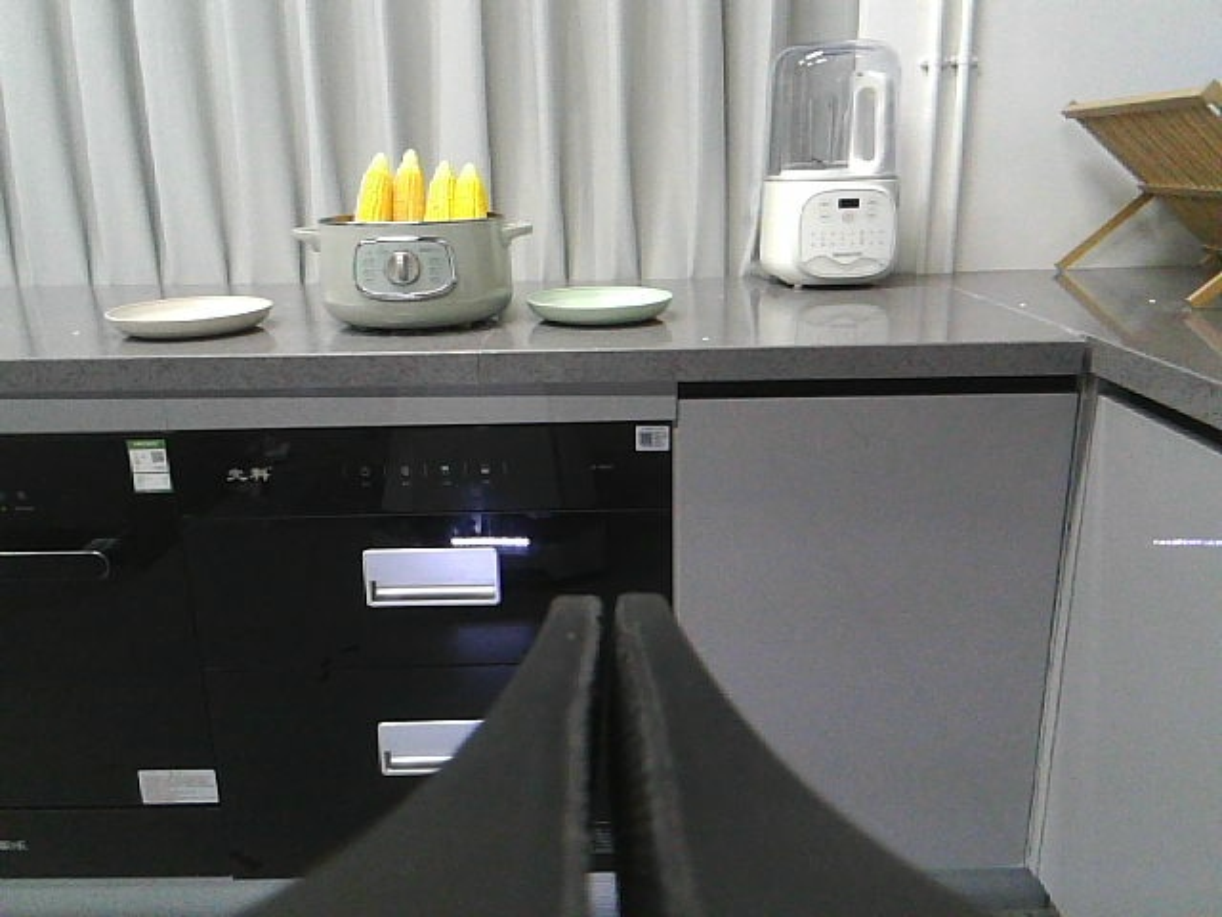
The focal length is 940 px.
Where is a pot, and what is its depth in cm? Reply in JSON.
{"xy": [409, 276], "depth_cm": 112.1}
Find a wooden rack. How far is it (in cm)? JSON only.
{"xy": [1154, 165], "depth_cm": 146.0}
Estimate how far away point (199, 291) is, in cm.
161.0
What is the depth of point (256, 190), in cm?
163.0
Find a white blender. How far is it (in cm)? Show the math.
Position in the image: (829, 172)
Opposite edges: (827, 42), (827, 285)
Size in pixels = 285 - 42 = 243 px
True size: about 36.3 cm
Depth = focal length * true size / size in pixels = 940 * 36.3 / 243 = 140.4 cm
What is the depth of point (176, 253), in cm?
166.1
